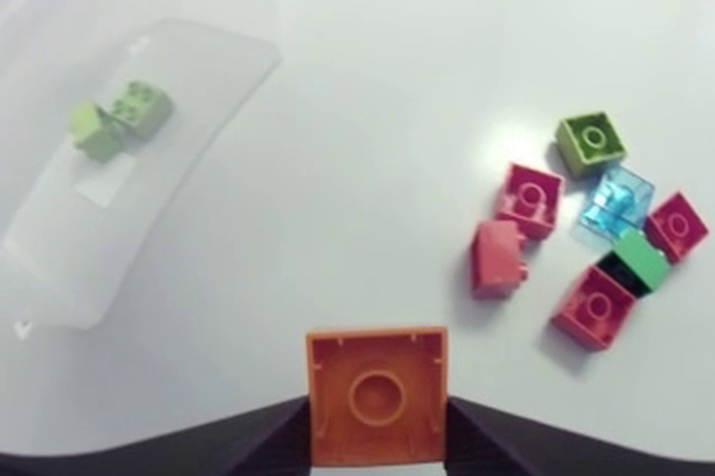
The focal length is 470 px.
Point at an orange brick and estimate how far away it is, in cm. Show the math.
Pixel: (379, 395)
Endpoints: (307, 400), (446, 395)
Span in pixels = √((446 − 307)² + (400 − 395)²) = 139 px
Real span ≈ 3.1 cm
Depth = focal length × real span ÷ span in pixels = 470 × 3.1 ÷ 139 = 10.5 cm
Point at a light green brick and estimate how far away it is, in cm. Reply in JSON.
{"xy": [125, 113], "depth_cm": 23.0}
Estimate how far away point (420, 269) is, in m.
0.249
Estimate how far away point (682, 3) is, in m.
0.294
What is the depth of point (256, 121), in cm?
28.0
